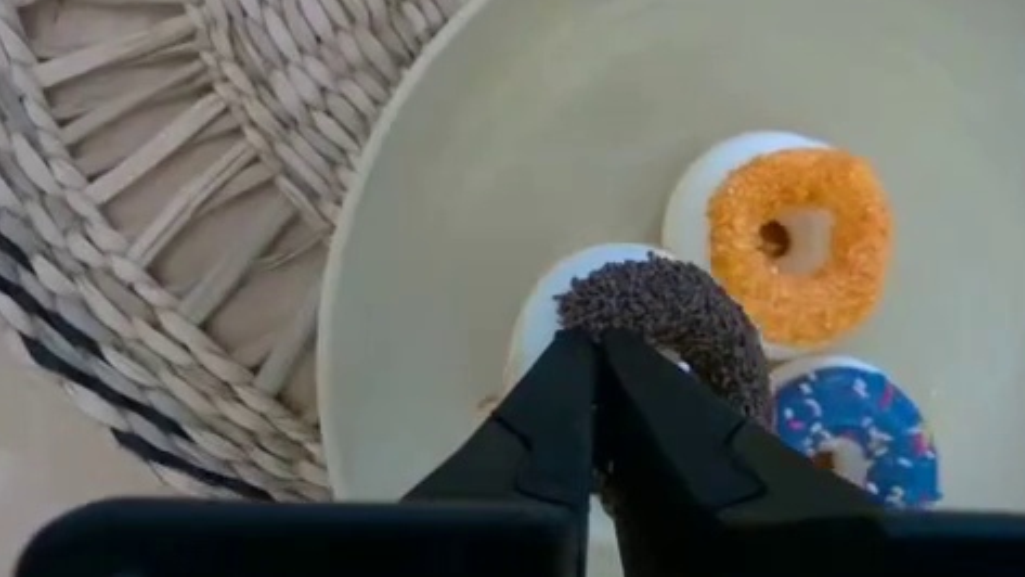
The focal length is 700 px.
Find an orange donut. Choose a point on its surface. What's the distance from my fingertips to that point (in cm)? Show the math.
Where the fingertips would meet: at (573, 364), depth ≈ 11.0 cm
Orange donut: at (802, 306), depth ≈ 14.5 cm
Forward = object depth - fingertip depth = 14.5 - 11.0 = 3.5 cm
Right of the fingertips ≈ 5.1 cm
Down from the fingertips ≈ -0.6 cm
Distance = √(forward² + right² + down²) = √(3.5² + 5.1² + (-0.6)²) = 6.2 cm
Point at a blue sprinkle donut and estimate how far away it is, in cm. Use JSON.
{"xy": [852, 421], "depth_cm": 14.3}
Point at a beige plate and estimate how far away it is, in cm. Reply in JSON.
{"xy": [798, 3], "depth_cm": 15.8}
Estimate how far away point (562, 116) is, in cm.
15.9
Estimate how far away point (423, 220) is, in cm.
14.8
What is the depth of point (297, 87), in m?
0.16
